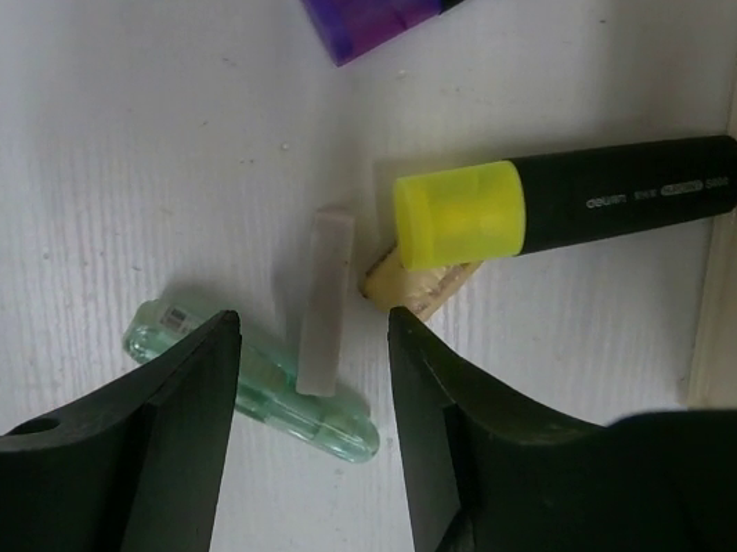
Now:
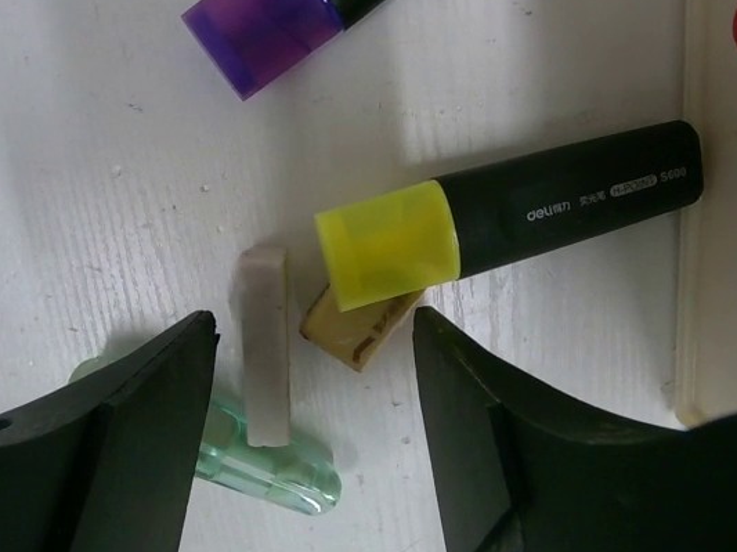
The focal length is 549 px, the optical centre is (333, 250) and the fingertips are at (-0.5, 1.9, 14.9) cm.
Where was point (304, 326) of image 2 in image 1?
[363, 285]
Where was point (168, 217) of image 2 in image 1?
[244, 170]
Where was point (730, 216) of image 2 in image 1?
out of view
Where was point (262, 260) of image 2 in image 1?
[335, 217]
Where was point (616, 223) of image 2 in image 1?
[661, 221]
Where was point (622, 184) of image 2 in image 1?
[672, 185]
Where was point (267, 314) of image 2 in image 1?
[334, 267]
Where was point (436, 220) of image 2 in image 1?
[508, 197]
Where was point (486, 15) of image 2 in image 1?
[565, 19]
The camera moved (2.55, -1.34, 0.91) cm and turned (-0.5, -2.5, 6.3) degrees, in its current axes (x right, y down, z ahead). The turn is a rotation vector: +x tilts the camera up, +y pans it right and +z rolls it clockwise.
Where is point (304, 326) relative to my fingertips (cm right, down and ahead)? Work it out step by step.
Same point in image 1: (363, 285)
Lens distortion: small
With the camera's turn undone = (363, 285) rotated by (0.5, 2.5, -6.3) degrees = (390, 275)
Parallax in x = 390 - 304 = 86 px
Pixels from centre = 390 - 333 = 57 px
Depth = (focal length × move right - pixels from centre × move ahead) / parallax = (549 × 2.55 - 57 × 0.91) / 86 = (1399.95 - 51.87) / 86 = 1348.08 / 86 = 15.7 cm
Right of the camera = (x - centre x) × depth / focal length = (304 - 333) × 15.7 / 549 = -0.8 cm
Down from the camera = (y - centre y) × depth / focal length = (326 - 250) × 15.7 / 549 = 2.2 cm
Offset = (right, down, depth) - fingertips = (-0.8, 2.2, 15.7) - (-0.5, 1.9, 14.9) = (-0.3, 0.3, 0.8) cm
Between the fingers? yes
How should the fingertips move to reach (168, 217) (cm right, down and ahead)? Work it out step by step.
Same point in image 1: (244, 170)
Lens distortion: small
With the camera's turn undone = (244, 170) rotated by (0.5, 2.5, -6.3) degrees = (260, 175)
Parallax in x = 260 - 168 = 92 px
Pixels from centre = 260 - 333 = -73 px
Depth = (focal length × move right - pixels from centre × move ahead) / parallax = (549 × 2.55 - (-73) × 0.91) / 92 = (1399.95 - (-66.43)) / 92 = 1466.38 / 92 = 15.9 cm
Right of the camera = (x - centre x) × depth / focal length = (168 - 333) × 15.9 / 549 = -4.8 cm
Down from the camera = (y - centre y) × depth / focal length = (217 - 250) × 15.9 / 549 = -1.0 cm
Offset = (right, down, depth) - fingertips = (-4.8, -1.0, 15.9) - (-0.5, 1.9, 14.9) = (-4.3, -2.9, 1.0) cm
Between the fingers? no
